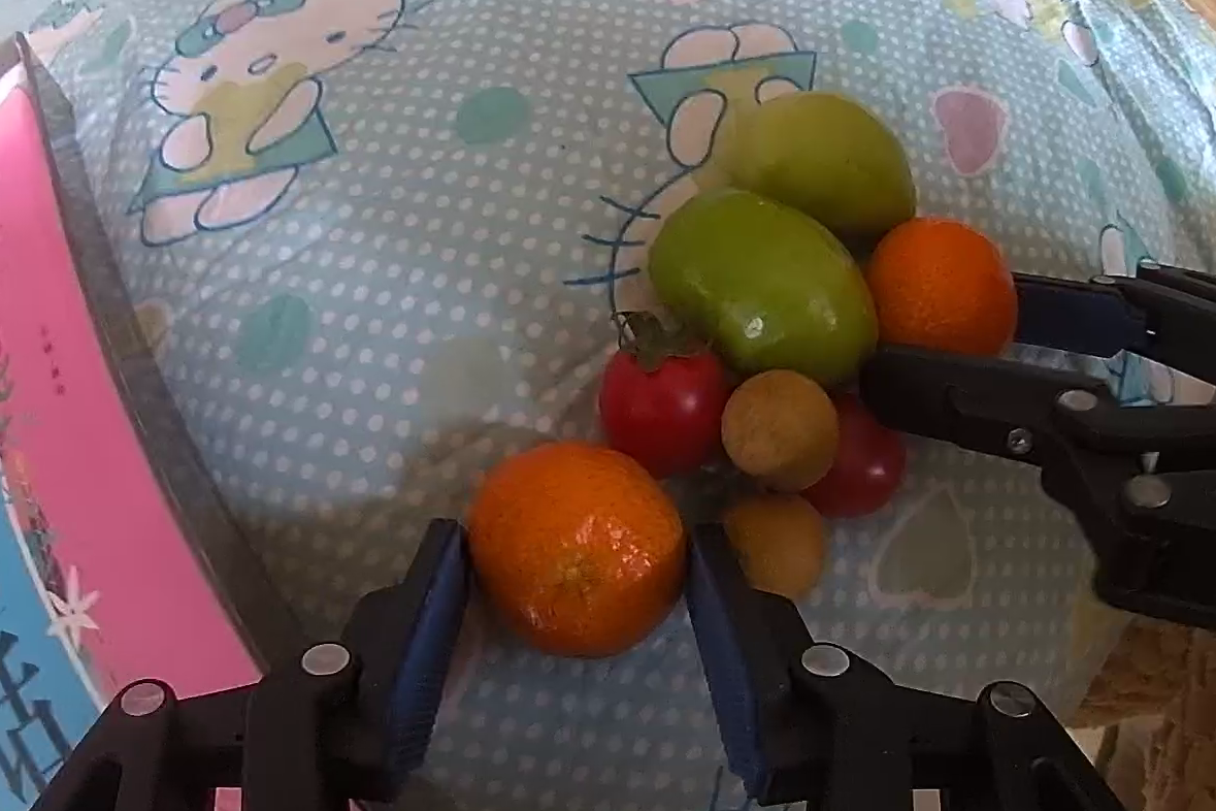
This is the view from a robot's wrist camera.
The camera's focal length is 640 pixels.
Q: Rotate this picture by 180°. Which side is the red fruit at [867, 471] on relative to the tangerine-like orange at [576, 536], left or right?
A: left
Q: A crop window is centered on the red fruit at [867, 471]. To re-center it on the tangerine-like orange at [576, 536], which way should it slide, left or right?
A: left
